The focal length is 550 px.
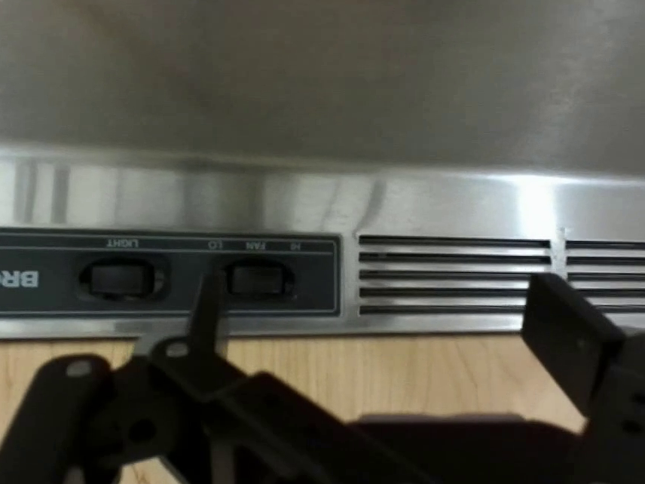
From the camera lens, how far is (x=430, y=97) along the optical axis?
0.170 metres

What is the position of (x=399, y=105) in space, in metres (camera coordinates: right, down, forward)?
(0.023, -0.042, 0.172)

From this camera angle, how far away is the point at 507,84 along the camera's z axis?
16.5 centimetres

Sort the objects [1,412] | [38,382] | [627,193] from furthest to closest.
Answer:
[627,193] → [1,412] → [38,382]

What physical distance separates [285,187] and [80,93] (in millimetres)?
76

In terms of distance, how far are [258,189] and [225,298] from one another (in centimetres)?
4.0

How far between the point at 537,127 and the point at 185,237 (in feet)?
0.410

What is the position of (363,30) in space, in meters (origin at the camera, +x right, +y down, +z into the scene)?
(0.010, -0.052, 0.137)

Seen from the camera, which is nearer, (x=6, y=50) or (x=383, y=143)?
(x=6, y=50)

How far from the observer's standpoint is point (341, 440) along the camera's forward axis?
0.082m

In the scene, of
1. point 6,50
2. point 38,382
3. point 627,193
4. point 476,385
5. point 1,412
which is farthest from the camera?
point 627,193

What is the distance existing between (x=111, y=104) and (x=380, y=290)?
0.372 ft

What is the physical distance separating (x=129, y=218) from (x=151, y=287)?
2.5cm

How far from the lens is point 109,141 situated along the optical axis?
0.179 m

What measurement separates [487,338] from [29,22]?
187mm

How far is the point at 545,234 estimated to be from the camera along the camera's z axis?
22.9 centimetres

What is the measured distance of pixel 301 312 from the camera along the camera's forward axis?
0.198 metres

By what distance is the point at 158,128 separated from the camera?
175 mm

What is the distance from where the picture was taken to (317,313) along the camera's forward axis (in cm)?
20.0

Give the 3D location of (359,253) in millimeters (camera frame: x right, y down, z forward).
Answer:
(13, 4, 206)

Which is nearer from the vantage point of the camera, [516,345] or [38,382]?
[38,382]

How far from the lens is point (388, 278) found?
0.685 feet

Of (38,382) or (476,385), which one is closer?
(38,382)
